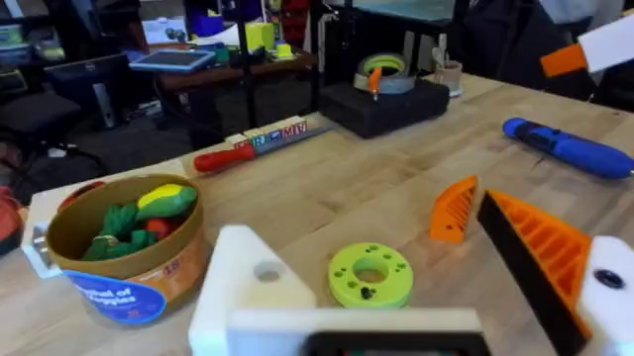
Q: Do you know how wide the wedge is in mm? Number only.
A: 42
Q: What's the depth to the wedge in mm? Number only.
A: 425
